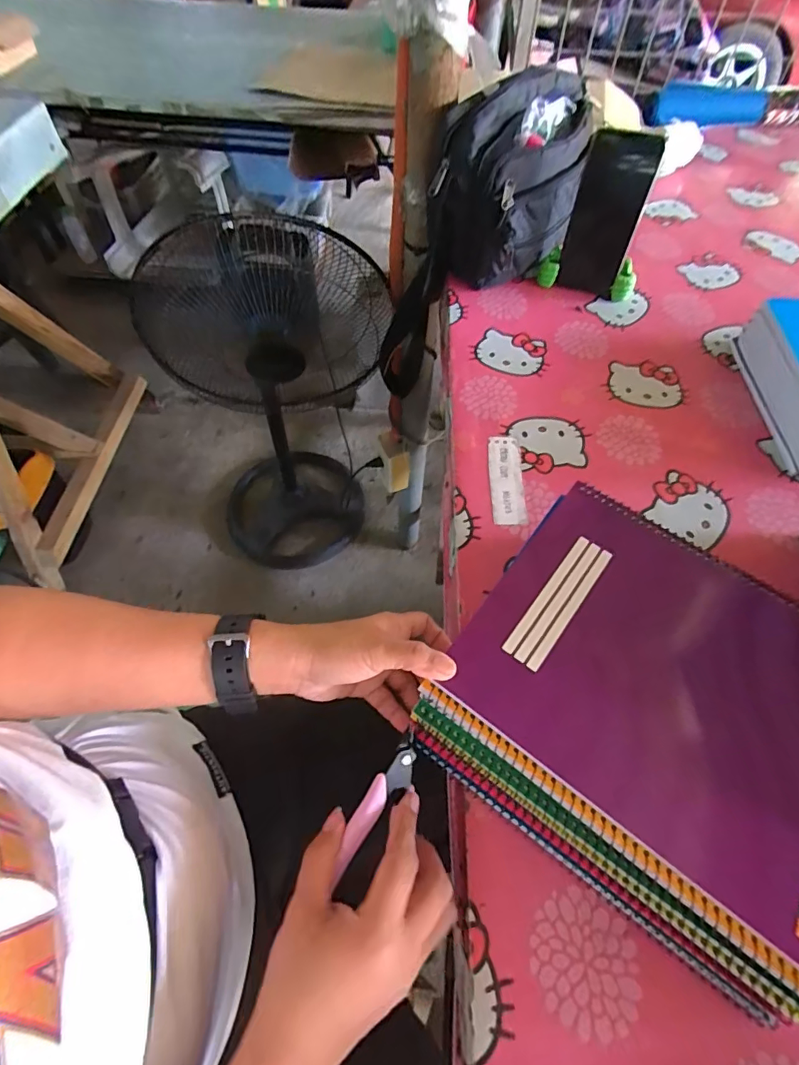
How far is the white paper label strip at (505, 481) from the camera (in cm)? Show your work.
Edges: (502, 436), (511, 526)
True size ≈ 8.9 cm
Size in the image = √((511 - 502)² + (526 - 436)²) = 90 px
Focal length ≈ 480 px
Distance from the camera = focal length × true size / size in the image = 480 × 8.9 / 90 = 47.5 cm
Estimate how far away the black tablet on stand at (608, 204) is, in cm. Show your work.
Edges: (621, 129), (583, 293)
True size ≈ 19.8 cm
Size in the image = √((621 - 583)² + (293 - 129)²) = 168 px
Distance from the camera = focal length × true size / size in the image = 480 × 19.8 / 168 = 56.6 cm
